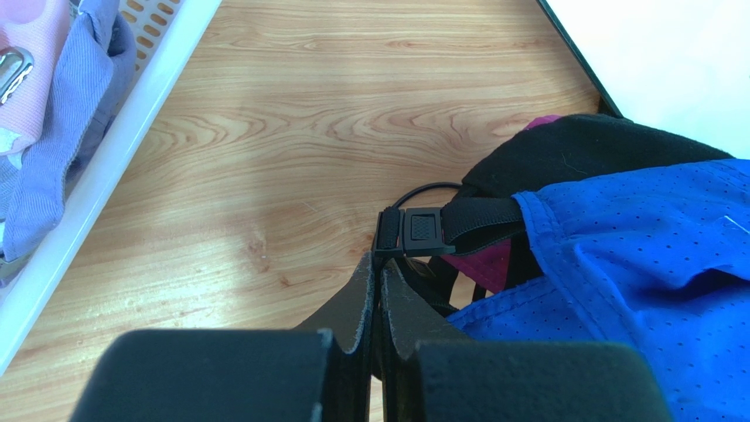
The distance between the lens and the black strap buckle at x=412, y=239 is 14 cm.
